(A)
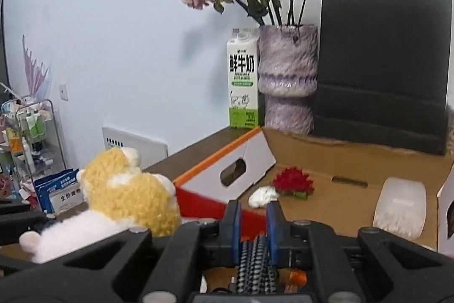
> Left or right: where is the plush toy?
left
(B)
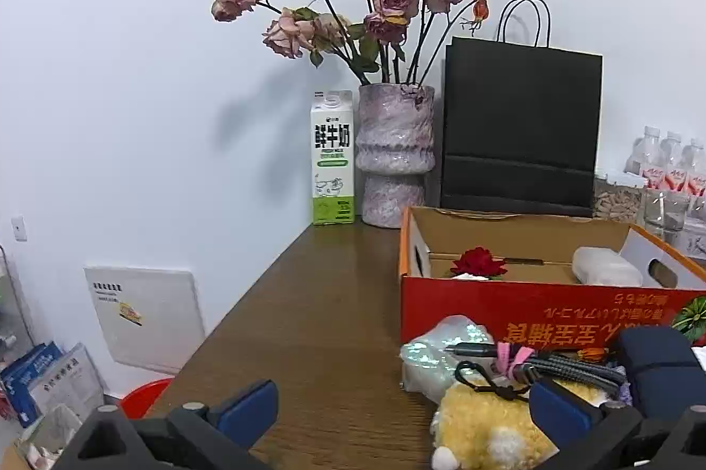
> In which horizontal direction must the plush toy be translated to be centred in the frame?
left
